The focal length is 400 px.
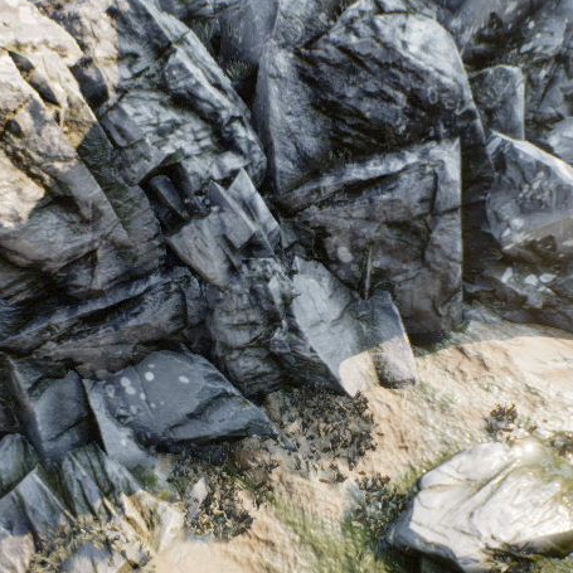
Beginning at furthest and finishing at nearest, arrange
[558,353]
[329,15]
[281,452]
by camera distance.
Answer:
[558,353], [329,15], [281,452]

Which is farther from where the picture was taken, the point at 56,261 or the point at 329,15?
the point at 329,15

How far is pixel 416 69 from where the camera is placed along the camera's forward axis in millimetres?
9283

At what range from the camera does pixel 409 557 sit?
6.76 meters

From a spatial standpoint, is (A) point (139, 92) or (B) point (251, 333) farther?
(B) point (251, 333)

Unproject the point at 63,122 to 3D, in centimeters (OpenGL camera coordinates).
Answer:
(-363, 261, -672)

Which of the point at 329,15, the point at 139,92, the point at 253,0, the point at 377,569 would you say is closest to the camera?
the point at 377,569

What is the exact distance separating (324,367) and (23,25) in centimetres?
792

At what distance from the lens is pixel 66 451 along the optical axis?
7.85 m

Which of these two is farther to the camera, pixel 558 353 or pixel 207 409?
pixel 558 353

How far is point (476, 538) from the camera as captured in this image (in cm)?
665

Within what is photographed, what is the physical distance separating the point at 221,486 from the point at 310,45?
919cm

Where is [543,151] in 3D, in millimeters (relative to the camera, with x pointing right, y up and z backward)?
(6954, 3569, -11761)

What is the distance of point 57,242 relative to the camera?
22.7 feet

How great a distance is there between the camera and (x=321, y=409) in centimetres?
869

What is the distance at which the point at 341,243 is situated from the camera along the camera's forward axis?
9454 mm

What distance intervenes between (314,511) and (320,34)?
9.76 meters

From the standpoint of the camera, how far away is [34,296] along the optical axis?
24.4ft

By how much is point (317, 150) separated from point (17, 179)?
19.5 feet

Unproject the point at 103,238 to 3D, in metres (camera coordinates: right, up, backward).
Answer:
(-3.37, 0.84, -7.41)

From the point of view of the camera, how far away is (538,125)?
489 inches

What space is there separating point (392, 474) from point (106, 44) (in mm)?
9576

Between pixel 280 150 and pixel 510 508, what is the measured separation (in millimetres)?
8264
